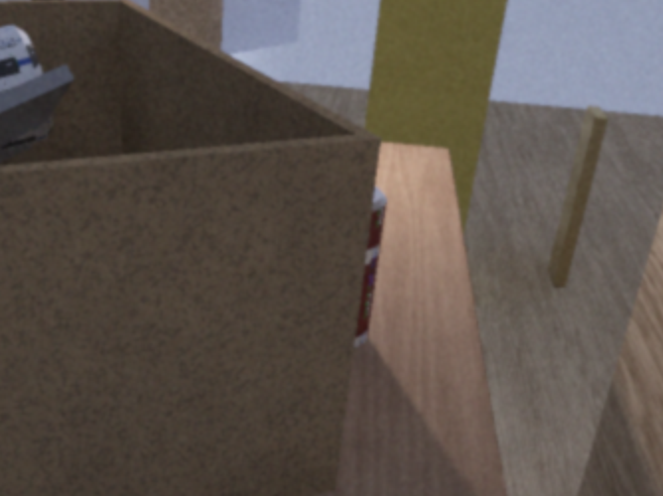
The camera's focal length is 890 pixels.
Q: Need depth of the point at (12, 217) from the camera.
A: 14.5 inches
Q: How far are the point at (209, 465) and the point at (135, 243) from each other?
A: 5.7 inches
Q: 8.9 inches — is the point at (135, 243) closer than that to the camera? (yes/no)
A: no
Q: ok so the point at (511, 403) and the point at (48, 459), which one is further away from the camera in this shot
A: the point at (511, 403)
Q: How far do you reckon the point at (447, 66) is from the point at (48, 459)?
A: 81.2 inches
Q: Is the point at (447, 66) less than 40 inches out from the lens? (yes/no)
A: no
